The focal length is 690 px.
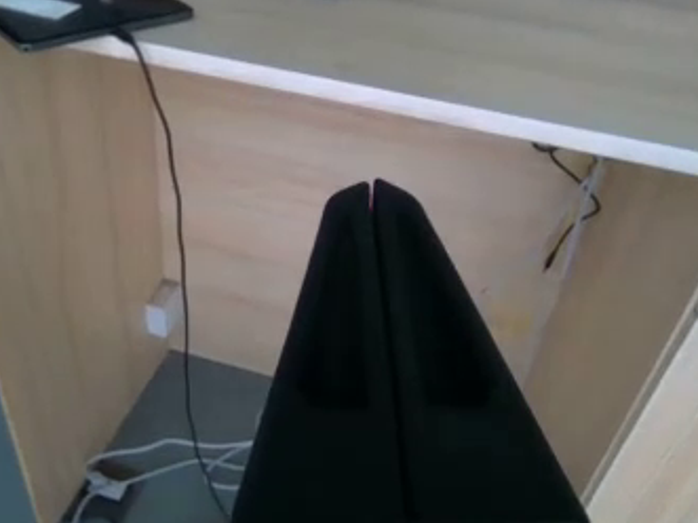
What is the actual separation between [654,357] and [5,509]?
1158mm

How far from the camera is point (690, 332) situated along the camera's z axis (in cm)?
62.2

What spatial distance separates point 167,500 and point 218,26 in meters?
0.970

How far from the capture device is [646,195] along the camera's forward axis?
2.642 ft

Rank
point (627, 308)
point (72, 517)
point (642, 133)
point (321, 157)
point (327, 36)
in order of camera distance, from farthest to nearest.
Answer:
point (72, 517) → point (321, 157) → point (627, 308) → point (327, 36) → point (642, 133)

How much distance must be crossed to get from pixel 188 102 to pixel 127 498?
2.405 feet

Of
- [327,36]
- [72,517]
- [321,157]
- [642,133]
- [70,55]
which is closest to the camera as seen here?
[642,133]

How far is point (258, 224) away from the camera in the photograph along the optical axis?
127.7cm

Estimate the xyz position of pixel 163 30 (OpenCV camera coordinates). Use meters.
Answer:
(-0.157, -0.199, 0.595)

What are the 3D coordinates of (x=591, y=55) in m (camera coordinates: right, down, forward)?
(0.229, -0.190, 0.647)

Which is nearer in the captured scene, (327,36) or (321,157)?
(327,36)

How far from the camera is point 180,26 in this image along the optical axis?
608 millimetres

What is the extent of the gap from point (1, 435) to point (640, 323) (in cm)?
121.0

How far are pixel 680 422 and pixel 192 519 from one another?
0.901 metres

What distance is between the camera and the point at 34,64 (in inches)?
33.28

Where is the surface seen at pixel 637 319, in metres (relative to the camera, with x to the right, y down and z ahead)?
(0.308, 0.062, 0.745)

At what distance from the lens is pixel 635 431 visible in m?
0.709

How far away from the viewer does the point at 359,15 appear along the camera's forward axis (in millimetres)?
675

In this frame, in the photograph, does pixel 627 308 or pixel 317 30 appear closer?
pixel 317 30

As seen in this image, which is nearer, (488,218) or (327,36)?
(327,36)

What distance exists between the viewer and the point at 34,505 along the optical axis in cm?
117.4

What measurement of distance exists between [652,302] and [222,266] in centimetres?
85.0

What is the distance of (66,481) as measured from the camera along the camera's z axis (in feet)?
4.087
